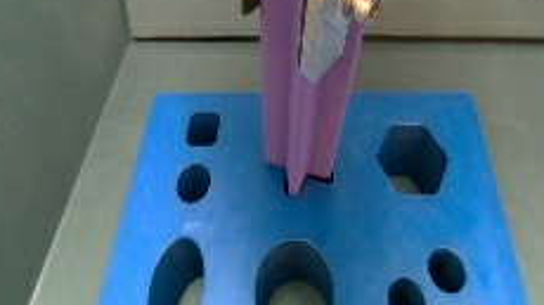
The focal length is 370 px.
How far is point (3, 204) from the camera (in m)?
0.255
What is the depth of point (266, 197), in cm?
23.0
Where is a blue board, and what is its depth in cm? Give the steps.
Pixel: (410, 249)
Opposite edges: (114, 247), (512, 247)
Apparent span = 512 - 114 = 398 px
Actual span: about 22.6 cm
Depth = focal length * actual span / apparent span = 370 * 22.6 / 398 = 21.0 cm
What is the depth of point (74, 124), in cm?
31.7
